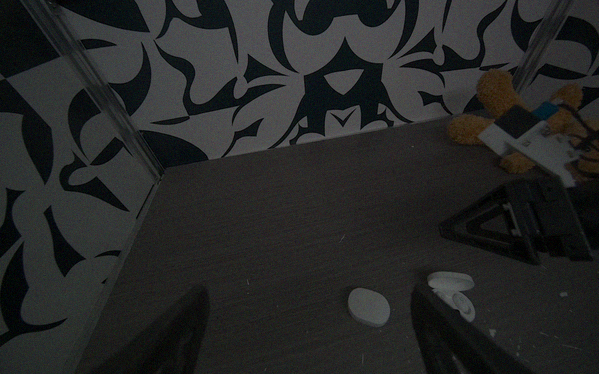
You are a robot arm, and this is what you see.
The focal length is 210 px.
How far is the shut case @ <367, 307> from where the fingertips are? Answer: The shut case @ <367, 307> is 10.2 in away.
